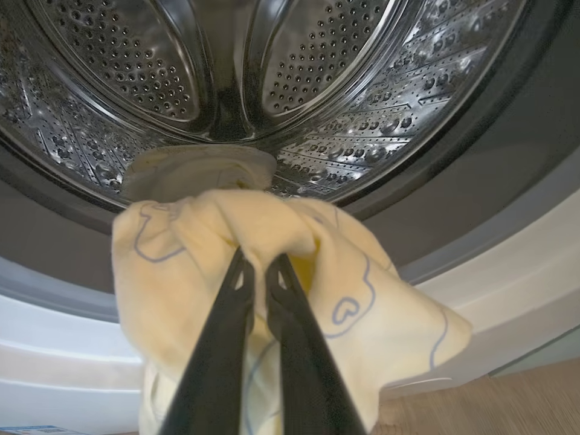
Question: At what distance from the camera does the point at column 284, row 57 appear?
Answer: 38.9 centimetres

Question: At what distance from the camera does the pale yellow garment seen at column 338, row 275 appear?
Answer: 9.6 centimetres

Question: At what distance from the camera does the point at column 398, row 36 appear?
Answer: 35.3 centimetres

